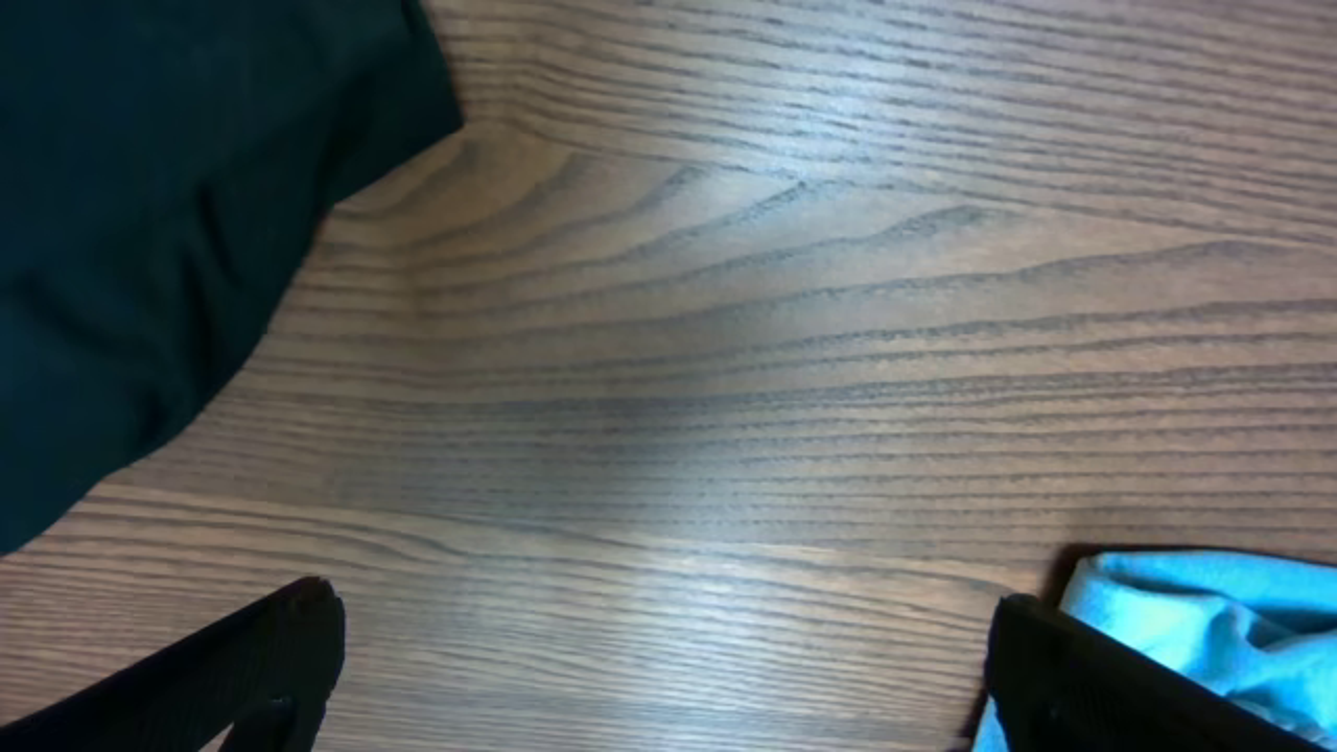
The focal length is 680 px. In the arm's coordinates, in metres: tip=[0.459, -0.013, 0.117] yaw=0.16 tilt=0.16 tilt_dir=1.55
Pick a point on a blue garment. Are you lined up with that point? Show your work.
Blue garment: pixel (1227, 615)
Spot straight below the gripper: (656, 369)
Error right in the image ≈ 0.187 m
Error up in the image ≈ -0.077 m
Image right, in the arm's axes = (cos(yaw), sin(yaw)) = (cos(0.16), sin(0.16)) = (0.987, 0.159)
Image up, in the arm's axes = (-sin(yaw), cos(yaw)) = (-0.159, 0.987)
Move = error right × image right + error up × image up = 0.187 × (0.987, 0.159) + (-0.077) × (-0.159, 0.987) = (0.197, -0.046) m
New position = tip + move = (0.459, -0.013) + (0.197, -0.046) = (0.656, -0.059) m
Distance to move = √(0.197² + (-0.046)²) = 0.202 m
Lined up (within 0.02 m)? 0.202 ≥ 0.02, so no
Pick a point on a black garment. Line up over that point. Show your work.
Black garment: pixel (205, 115)
Spot straight below the gripper: (656, 369)
Error right in the image ≈ -0.111 m
Error up in the image ≈ 0.072 m
Image right, in the arm's axes = (cos(yaw), sin(yaw)) = (cos(0.16), sin(0.16)) = (0.987, 0.159)
Image up, in the arm's axes = (-sin(yaw), cos(yaw)) = (-0.159, 0.987)
Move = error right × image right + error up × image up = -0.111 × (0.987, 0.159) + 0.072 × (-0.159, 0.987) = (-0.121, 0.053) m
New position = tip + move = (0.459, -0.013) + (-0.121, 0.053) = (0.338, 0.040) m
Distance to move = √((-0.121)² + 0.053²) = 0.132 m
Lined up already (within 0.02 m)? 0.132 ≥ 0.02, so no
